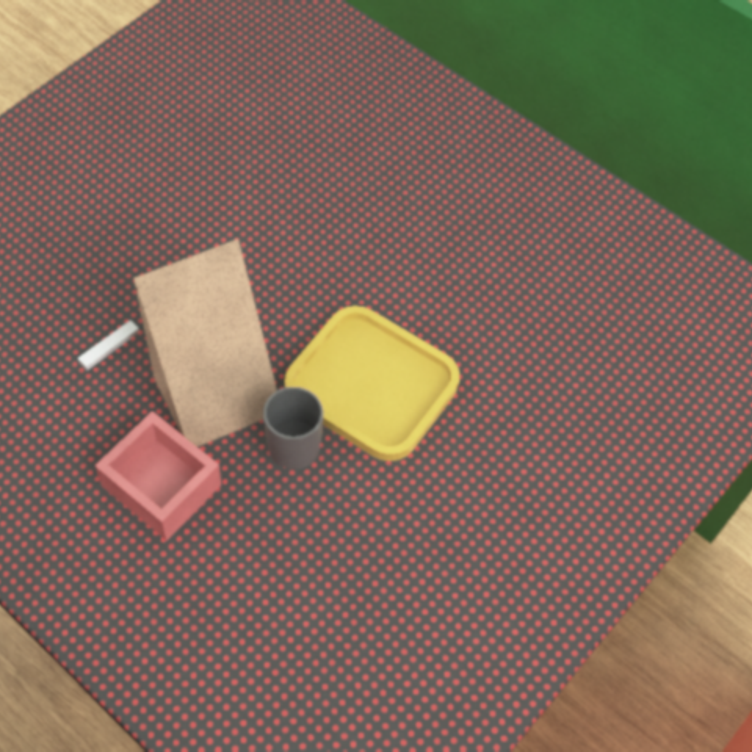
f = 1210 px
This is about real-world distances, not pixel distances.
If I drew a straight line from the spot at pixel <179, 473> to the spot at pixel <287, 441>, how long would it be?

11.2cm

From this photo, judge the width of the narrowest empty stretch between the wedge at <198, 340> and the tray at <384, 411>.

1.1cm

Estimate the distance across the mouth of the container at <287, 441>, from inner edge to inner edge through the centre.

4.9cm

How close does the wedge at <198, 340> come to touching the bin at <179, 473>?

0.7cm

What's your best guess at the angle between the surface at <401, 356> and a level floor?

0 degrees

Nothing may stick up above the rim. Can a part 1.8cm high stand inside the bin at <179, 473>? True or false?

true

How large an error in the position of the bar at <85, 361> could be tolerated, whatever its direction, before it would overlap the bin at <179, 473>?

9.9cm

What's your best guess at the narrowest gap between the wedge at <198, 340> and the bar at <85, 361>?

5.1cm

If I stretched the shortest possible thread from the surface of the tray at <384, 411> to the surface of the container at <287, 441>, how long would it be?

0.9cm

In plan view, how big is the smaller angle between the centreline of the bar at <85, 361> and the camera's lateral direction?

45 degrees

